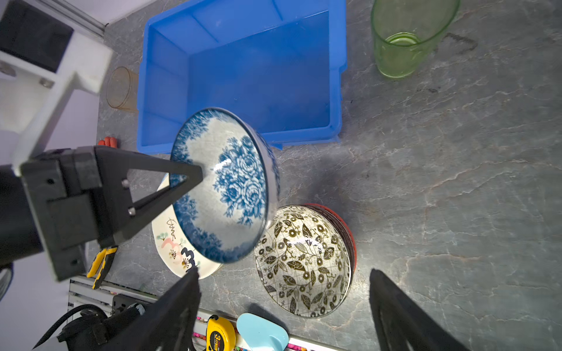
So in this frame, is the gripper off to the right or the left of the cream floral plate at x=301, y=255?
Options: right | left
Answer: left
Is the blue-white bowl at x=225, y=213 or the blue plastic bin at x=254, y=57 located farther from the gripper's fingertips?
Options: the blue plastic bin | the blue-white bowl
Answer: the blue plastic bin
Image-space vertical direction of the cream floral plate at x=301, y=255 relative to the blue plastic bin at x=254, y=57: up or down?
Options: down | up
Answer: down
